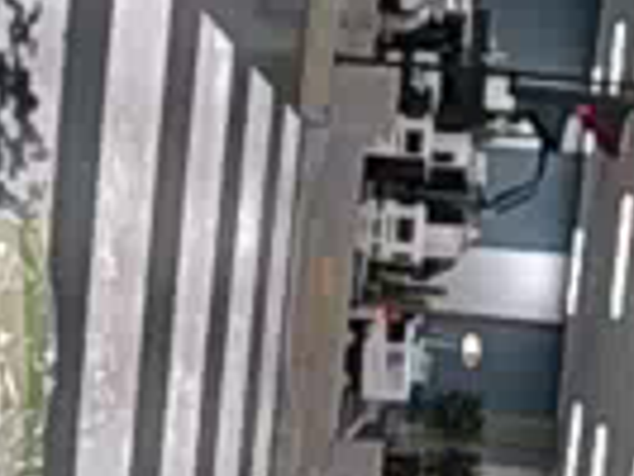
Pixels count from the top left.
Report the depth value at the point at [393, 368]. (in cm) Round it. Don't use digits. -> Nine hundred fifteen centimetres
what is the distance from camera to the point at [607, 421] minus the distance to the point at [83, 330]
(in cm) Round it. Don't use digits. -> Seven hundred eleven centimetres
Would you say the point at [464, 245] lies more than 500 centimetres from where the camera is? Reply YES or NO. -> YES
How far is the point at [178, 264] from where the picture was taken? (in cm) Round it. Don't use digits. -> Four hundred centimetres
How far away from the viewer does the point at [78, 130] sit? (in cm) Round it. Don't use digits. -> Two hundred ninety centimetres
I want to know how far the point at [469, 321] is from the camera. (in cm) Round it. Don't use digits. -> One thousand three hundred ninety-eight centimetres
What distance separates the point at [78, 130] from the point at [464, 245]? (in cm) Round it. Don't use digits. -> Seven hundred fifty-nine centimetres
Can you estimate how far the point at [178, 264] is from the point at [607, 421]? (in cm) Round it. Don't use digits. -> Seven hundred twenty-three centimetres
